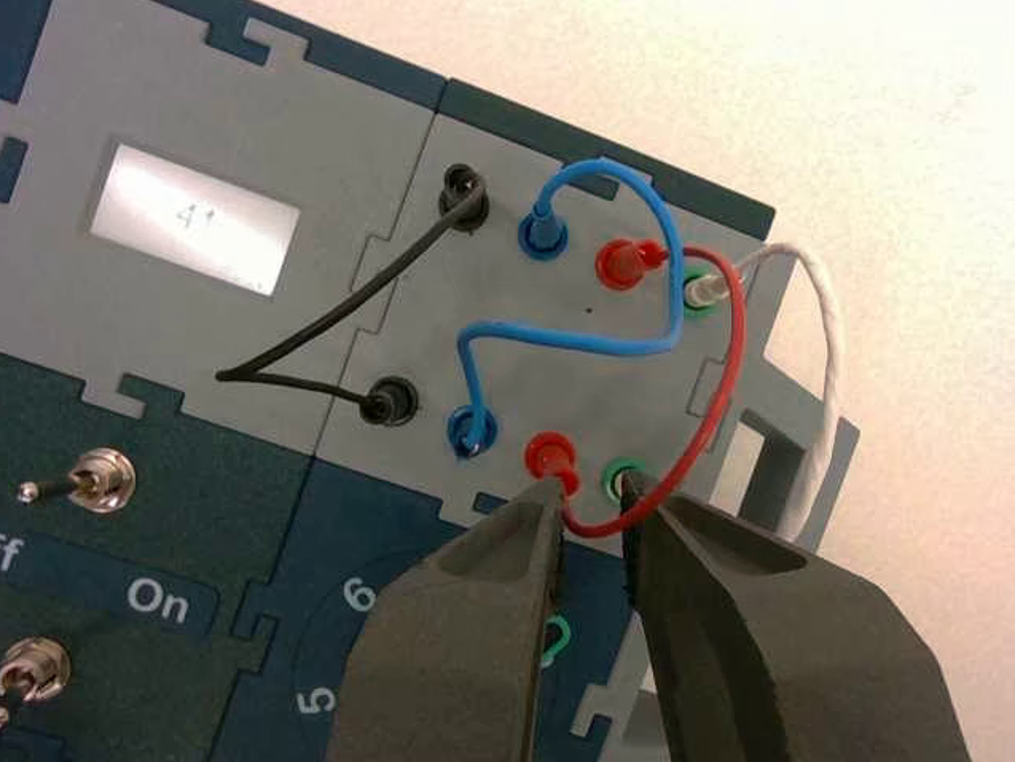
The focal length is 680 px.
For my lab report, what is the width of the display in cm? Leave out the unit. 2.5
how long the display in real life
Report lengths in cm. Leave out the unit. 5.2
